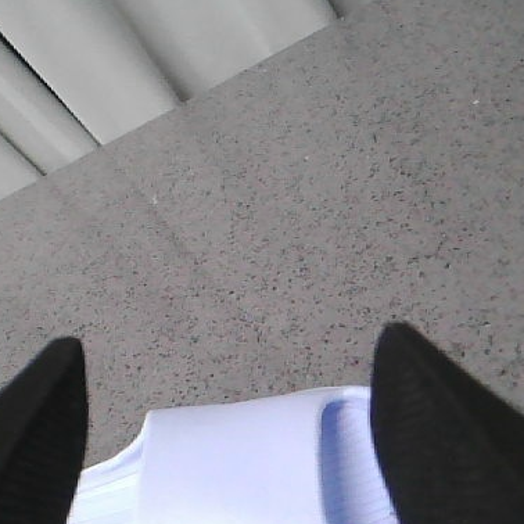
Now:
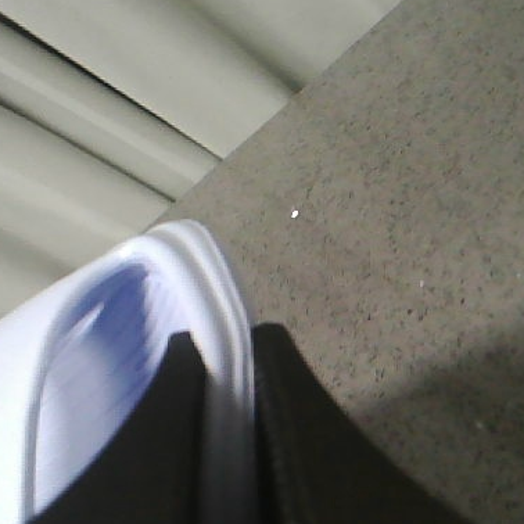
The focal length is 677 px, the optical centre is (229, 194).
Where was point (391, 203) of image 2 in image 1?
[239, 204]
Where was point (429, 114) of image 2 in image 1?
[287, 140]
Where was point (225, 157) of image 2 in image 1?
[104, 144]
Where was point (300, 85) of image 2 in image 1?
[187, 95]
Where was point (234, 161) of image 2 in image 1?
[113, 149]
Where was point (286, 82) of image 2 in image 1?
[175, 89]
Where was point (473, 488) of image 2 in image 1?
hidden
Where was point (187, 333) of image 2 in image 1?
moved
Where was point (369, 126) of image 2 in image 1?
[237, 141]
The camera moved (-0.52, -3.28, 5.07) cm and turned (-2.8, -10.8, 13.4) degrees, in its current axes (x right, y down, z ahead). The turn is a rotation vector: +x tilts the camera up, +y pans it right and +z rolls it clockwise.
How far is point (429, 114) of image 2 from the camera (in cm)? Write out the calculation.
In image 1: (287, 140)
Lens distortion: small
Without the rotation = (287, 140) rotated by (2.8, 10.8, -13.4) degrees = (400, 77)
Shift in y = 77 - 114 = -37 px
Pixels from centre = 77 - 194 = -117 px
Depth = (focal length * move down - pixels from centre * move ahead) / shift = (677 * (-3.28) - (-117) * 5.07) / (-37) = (-2220.56 - (-593.19)) / (-37) = -1627.37 / (-37) = 44.0 cm
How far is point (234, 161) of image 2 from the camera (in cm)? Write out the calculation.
In image 1: (113, 149)
Lens distortion: small
Without the rotation = (113, 149) rotated by (2.8, 10.8, -13.4) degrees = (229, 130)
Shift in y = 130 - 161 = -31 px
Pixels from centre = 130 - 194 = -64 px
Depth = (focal length * move down - pixels from centre * move ahead) / shift = (677 * (-3.28) - (-64) * 5.07) / (-31) = (-2220.56 - (-324.48)) / (-31) = -1896.08 / (-31) = 61.2 cm
